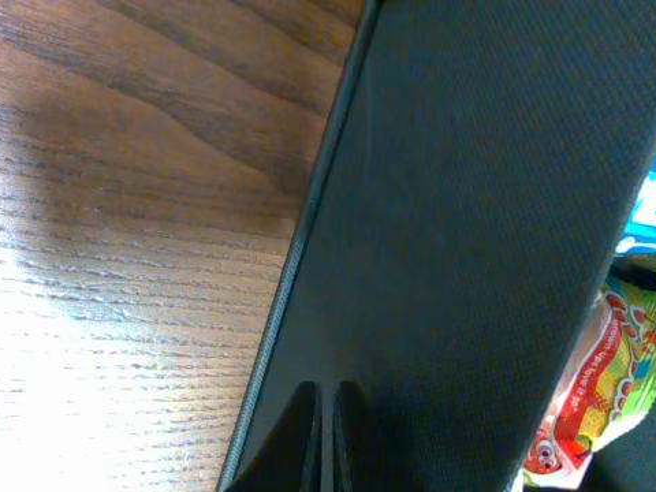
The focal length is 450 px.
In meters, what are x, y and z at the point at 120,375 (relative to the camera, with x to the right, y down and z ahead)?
(-0.055, 0.034, 0.117)

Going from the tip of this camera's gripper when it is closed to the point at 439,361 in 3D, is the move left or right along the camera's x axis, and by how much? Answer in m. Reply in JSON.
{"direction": "right", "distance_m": 0.022}

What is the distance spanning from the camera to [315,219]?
0.129 meters

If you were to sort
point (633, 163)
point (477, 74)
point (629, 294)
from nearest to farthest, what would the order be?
point (633, 163) → point (477, 74) → point (629, 294)

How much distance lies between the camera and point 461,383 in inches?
2.96

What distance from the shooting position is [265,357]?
13.8cm

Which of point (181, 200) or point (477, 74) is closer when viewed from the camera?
point (477, 74)

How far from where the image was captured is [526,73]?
7.3 centimetres

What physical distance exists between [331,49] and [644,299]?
0.175m

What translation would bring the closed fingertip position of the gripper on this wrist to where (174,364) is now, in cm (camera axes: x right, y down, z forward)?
(-4.1, -0.1, 2.9)

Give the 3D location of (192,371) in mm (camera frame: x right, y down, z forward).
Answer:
(-39, 36, 127)

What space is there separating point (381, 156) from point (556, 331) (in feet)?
0.187

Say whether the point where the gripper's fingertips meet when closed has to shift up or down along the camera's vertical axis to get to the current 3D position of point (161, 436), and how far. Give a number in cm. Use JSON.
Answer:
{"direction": "down", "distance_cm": 2.2}

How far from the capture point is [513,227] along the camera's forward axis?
0.071 metres

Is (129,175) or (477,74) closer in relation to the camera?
(477,74)

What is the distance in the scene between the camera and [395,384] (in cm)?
8.8

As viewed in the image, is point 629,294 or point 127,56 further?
point 629,294

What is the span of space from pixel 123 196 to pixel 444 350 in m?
0.080

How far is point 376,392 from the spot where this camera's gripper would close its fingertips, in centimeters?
1.3

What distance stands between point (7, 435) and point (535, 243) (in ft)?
0.416

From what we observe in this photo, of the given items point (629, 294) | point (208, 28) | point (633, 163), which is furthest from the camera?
point (629, 294)

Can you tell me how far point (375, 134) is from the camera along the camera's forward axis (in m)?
0.108

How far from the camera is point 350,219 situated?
113mm

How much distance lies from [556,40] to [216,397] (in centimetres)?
12.3

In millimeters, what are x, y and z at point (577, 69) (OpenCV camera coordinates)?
(37, -26, 65)

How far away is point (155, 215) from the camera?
0.358 feet
